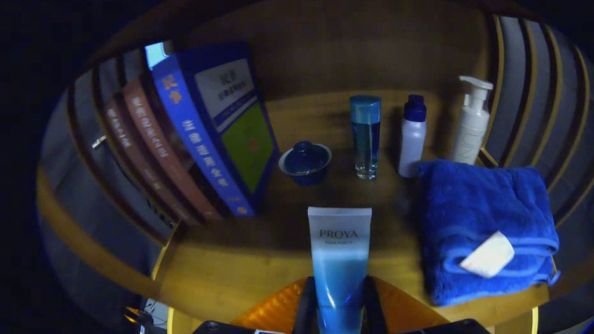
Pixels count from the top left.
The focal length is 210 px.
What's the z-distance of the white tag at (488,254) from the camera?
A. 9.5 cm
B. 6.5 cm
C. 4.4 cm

A.

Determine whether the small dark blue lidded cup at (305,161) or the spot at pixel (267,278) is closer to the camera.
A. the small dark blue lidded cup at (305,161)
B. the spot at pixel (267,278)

B.

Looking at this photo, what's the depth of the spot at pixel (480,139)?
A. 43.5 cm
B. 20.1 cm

B.

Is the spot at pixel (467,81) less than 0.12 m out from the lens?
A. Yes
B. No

B.

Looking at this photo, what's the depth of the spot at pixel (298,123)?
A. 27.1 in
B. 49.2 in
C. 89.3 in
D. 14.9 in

D.

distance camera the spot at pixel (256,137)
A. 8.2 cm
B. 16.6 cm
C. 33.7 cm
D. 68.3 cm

C.

